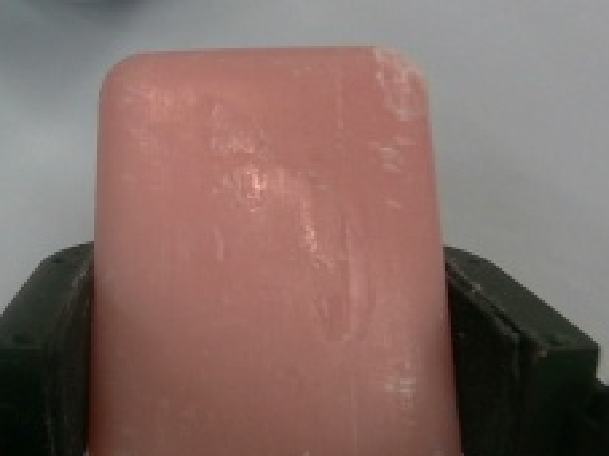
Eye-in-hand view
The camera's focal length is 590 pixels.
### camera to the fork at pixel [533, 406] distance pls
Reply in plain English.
I can't spot any fork.

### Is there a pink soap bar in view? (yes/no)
yes

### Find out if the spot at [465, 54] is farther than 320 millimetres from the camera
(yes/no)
no

